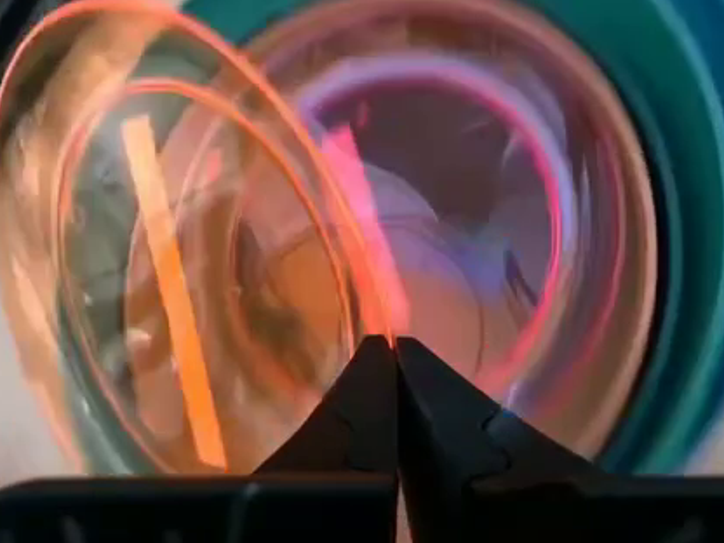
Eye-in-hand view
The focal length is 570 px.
Which is further off, the point at (326, 456) or the point at (442, 369)?
the point at (442, 369)
Which of these two is further from the camera: the point at (429, 388), the point at (44, 439)?
the point at (44, 439)
Depth estimate for the point at (0, 39), please.
approximately 36.7 cm
distance camera the point at (32, 467)
approximately 32.0 cm
What is the direct line distance between the point at (429, 388) and the point at (326, 456)?
approximately 2.5 cm
How far away from the viewer does the point at (21, 474) sit?
approximately 32.3 cm
Estimate, in the real 3D scene, the distance from the point at (442, 369) to the point at (0, 39).
approximately 41.4 cm
